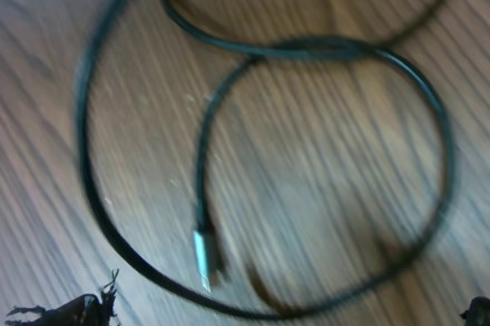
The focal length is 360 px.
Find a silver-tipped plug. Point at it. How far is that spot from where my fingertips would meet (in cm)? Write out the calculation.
Where the fingertips would meet: at (290, 314), depth ≈ 9.5 cm
Silver-tipped plug: at (208, 256), depth ≈ 18.3 cm
Ahead = object depth − fingertip depth = 18.3 − 9.5 = 8.8 cm
Right of the fingertips ≈ -4.1 cm
Down from the fingertips ≈ 0.3 cm
Distance = √(ahead² + right² + down²) = √(8.8² + (-4.1)² + 0.3²) = 9.7 cm
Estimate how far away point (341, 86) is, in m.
0.178
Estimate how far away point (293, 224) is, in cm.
17.8
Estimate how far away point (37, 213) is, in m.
0.210
